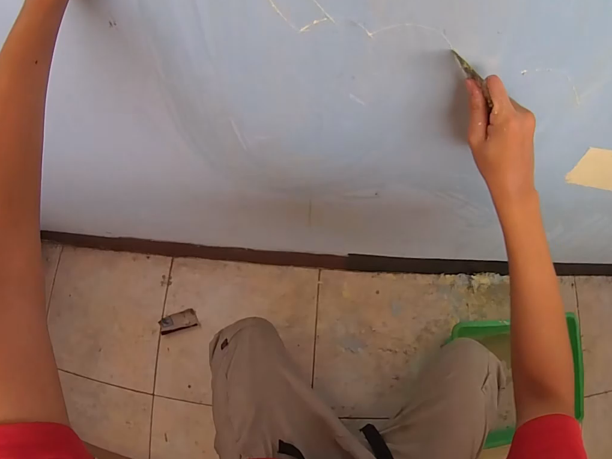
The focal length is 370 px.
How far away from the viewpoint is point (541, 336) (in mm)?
319

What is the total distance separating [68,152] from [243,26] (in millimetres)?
430

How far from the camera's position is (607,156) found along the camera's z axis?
0.423 metres

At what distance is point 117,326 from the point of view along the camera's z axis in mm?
890

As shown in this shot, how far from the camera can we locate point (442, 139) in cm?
45.4

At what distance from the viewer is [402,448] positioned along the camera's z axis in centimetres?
51.2

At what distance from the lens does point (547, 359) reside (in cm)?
31.2

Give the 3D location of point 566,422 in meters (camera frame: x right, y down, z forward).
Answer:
(0.250, 0.191, 0.257)

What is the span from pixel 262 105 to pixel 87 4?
24.8 cm

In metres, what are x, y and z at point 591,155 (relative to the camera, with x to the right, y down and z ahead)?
(0.431, -0.113, 0.428)

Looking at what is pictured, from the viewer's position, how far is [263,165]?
0.557 metres

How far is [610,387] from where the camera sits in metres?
0.799

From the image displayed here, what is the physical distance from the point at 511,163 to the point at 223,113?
0.342 metres

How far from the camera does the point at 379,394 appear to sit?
2.731ft

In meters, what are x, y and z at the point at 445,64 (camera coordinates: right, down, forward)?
(0.144, -0.173, 0.338)

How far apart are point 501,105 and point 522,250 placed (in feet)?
0.500

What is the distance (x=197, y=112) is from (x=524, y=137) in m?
0.383

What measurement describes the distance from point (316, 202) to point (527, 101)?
38.8 centimetres
